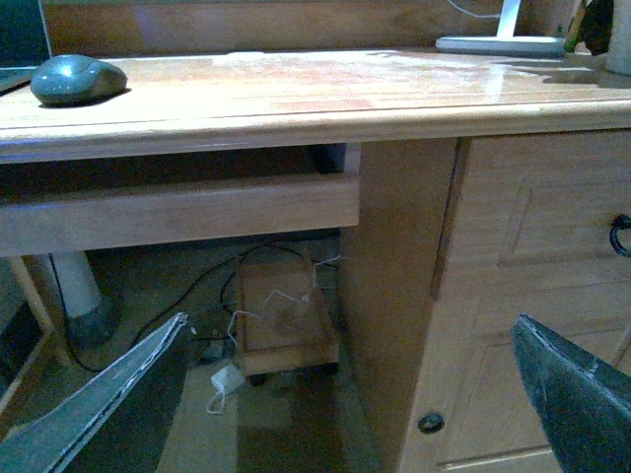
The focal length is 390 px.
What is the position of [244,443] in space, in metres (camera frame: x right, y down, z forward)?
(-0.155, 0.437, 0.841)

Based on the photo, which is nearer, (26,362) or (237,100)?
(237,100)

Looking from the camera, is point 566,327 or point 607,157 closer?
point 607,157

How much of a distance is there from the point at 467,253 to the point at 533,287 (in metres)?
0.110

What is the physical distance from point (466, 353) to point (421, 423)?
0.154 m

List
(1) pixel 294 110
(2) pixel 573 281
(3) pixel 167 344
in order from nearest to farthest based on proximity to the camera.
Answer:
(3) pixel 167 344 < (1) pixel 294 110 < (2) pixel 573 281

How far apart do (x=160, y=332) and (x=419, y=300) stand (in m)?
0.457

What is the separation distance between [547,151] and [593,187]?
0.077 metres

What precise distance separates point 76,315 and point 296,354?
0.595 m

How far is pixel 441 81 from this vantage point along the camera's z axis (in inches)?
18.00

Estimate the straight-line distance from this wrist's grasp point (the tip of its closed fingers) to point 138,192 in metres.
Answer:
0.278

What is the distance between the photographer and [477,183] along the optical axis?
0.379 meters

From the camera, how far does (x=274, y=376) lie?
97.1cm

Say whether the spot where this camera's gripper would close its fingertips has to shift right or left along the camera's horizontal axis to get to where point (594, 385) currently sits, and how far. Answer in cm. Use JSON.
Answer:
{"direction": "right", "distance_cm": 4.5}

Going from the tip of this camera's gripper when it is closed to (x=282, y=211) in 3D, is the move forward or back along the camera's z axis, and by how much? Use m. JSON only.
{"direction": "forward", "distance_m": 0.244}

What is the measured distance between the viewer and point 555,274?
0.458m

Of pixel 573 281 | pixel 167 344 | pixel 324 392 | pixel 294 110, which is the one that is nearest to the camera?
pixel 167 344

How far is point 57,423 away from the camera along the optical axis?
0.064m

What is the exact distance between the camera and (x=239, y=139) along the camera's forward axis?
1.018 feet

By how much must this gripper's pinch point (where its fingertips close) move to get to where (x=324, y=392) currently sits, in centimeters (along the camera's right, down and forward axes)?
(1.4, 33.8, 83.0)

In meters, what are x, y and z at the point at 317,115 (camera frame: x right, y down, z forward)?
(0.002, -0.102, 0.318)

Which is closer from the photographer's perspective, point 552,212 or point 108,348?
point 552,212

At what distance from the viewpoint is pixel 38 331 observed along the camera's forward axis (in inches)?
39.95

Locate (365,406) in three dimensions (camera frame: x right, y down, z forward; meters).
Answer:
(0.109, 0.363, 0.859)

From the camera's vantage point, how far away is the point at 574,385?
7.9 centimetres

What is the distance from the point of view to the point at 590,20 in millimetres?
573

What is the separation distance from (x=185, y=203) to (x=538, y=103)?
1.059ft
